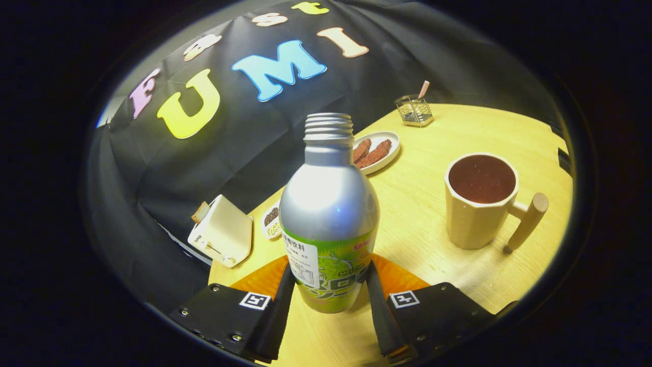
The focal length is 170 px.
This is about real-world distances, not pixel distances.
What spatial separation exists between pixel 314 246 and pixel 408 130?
543 millimetres

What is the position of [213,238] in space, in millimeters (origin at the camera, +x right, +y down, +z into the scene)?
(-271, 127, 298)

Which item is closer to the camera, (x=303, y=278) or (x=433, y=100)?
(x=303, y=278)

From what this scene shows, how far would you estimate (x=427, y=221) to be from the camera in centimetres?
22.0

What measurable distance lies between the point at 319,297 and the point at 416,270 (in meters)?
0.137

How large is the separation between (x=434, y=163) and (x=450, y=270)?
252 mm

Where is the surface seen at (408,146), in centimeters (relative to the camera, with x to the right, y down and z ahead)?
(21.1, -13.7, 40.6)

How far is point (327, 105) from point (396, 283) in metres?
0.733

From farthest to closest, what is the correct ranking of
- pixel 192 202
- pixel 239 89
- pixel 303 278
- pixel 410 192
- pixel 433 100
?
1. pixel 433 100
2. pixel 192 202
3. pixel 239 89
4. pixel 410 192
5. pixel 303 278

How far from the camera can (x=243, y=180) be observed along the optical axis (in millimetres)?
612

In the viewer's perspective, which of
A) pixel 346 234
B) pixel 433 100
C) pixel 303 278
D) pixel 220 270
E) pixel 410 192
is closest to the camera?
pixel 346 234

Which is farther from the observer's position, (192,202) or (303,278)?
(192,202)

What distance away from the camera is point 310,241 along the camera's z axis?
0.083 metres

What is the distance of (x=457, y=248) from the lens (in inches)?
6.34

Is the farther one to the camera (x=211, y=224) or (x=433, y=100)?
(x=433, y=100)

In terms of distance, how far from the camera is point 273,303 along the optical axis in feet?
0.228

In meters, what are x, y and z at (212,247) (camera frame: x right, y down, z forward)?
(-0.283, 0.156, 0.301)

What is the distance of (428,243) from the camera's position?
19.3 centimetres

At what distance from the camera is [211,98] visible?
435mm

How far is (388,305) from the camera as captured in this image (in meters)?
0.064

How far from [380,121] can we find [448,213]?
0.643 m

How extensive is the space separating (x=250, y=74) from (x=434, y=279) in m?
0.871

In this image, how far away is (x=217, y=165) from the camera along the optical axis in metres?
0.548
